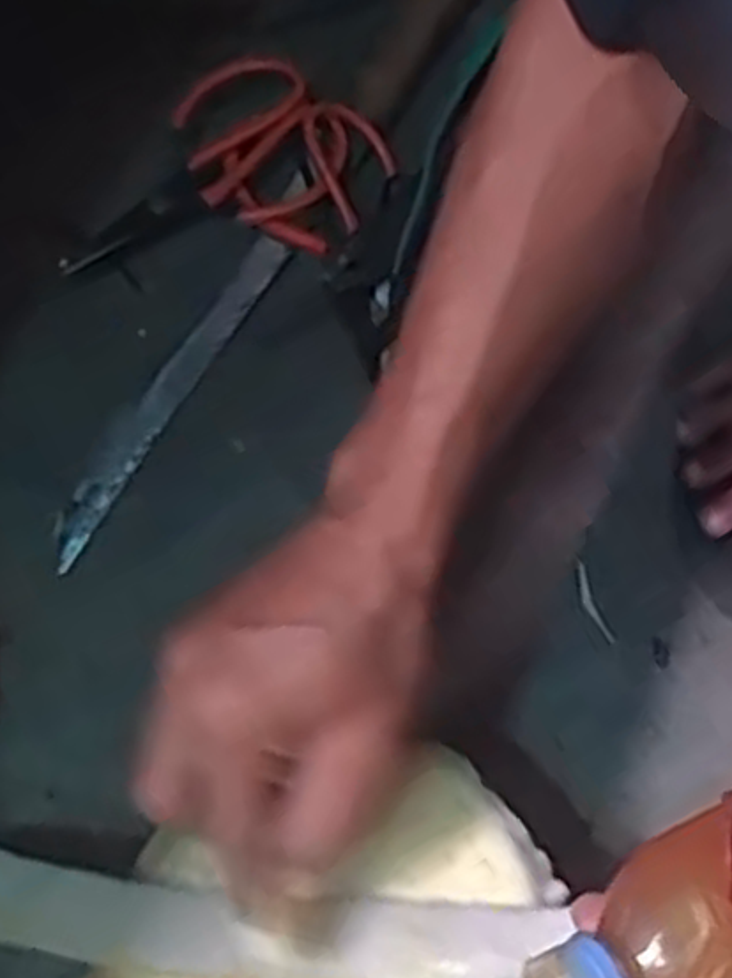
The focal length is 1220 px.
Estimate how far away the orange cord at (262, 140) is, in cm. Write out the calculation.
Endpoints: (180, 102), (357, 232)
Actual size ≈ 12.1 cm
Size in the image = √((357 - 180)² + (232 - 102)²) = 220 px
Distance = focal length × actual size / size in the image = 1220 × 12.1 / 220 = 67.1 cm
